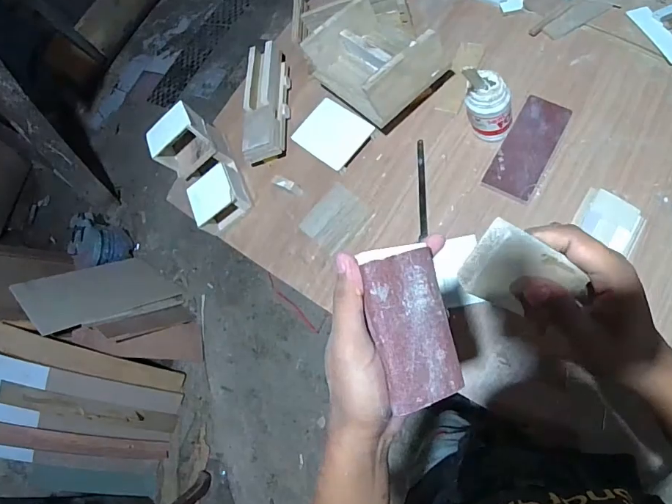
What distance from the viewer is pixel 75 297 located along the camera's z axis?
1.68 m

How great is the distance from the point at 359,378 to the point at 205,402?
168.4 centimetres

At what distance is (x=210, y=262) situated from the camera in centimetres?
195.0

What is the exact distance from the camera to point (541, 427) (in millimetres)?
618

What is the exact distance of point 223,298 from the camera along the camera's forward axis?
1.85 metres

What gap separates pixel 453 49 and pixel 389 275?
0.79m

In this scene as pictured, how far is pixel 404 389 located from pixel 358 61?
0.77 metres

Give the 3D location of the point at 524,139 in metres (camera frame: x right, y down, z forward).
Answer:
(0.330, -0.209, 0.746)

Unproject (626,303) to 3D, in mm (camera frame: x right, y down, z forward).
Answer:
(176, 30, 233)

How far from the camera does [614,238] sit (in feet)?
2.03

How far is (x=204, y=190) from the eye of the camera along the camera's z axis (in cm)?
93.3

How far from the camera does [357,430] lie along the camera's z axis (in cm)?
28.3

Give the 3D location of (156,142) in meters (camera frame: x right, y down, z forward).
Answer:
(-0.398, -0.239, 0.912)

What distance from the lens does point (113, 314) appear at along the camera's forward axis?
5.511ft

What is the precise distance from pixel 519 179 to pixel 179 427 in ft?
5.48

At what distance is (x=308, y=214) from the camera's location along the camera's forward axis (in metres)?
0.89

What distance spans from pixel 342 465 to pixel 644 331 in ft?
0.73
